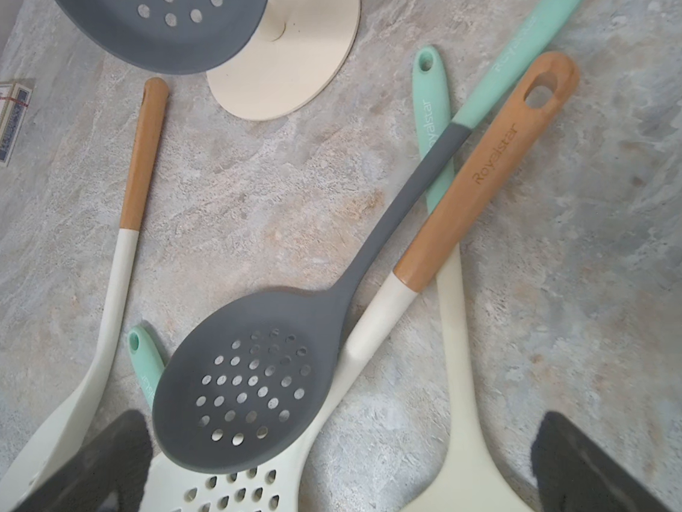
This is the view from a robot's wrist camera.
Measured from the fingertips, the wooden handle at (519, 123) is 0.15 m away.
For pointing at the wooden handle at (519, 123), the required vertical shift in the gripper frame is up.
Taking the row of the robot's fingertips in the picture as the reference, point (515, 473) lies below it.
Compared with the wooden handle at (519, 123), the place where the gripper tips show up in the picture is lower.
